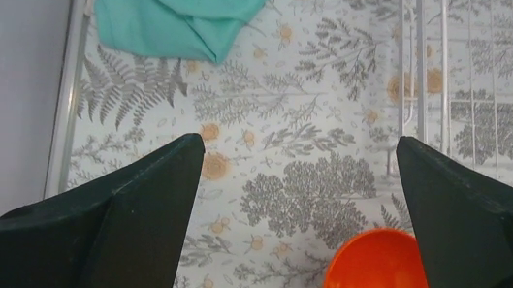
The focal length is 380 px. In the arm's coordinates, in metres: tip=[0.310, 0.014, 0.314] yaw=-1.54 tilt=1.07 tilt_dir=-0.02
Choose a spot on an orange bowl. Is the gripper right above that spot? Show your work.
Orange bowl: pixel (375, 287)
Where the gripper would land: (277, 160)
Gap right in the picture ≈ 0.092 m
Gap up in the picture ≈ -0.119 m
Picture right, in the arm's axes = (cos(yaw), sin(yaw)) = (cos(-1.54), sin(-1.54)) = (0.031, -1.000)
Picture up, in the arm's axes = (-sin(yaw), cos(yaw)) = (1.000, 0.031)
Move = gap right × picture right + gap up × picture up = 0.092 × (0.031, -1.000) + (-0.119) × (1.000, 0.031) = (-0.116, -0.096) m
Goal = tip + move = (0.310, 0.014) + (-0.116, -0.096) = (0.194, -0.082) m
Distance to move = √((-0.116)² + (-0.096)²) = 0.151 m
Lined up (within 0.02 m)? 0.151 ≥ 0.02, so no
